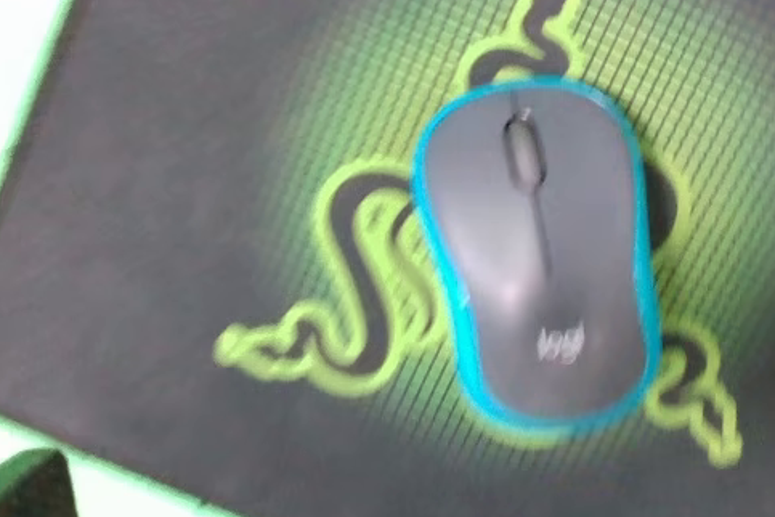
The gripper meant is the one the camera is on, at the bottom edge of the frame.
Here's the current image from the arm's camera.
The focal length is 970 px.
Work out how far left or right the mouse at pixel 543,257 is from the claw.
Right: 23 mm.
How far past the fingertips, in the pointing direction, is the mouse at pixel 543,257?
118 mm.
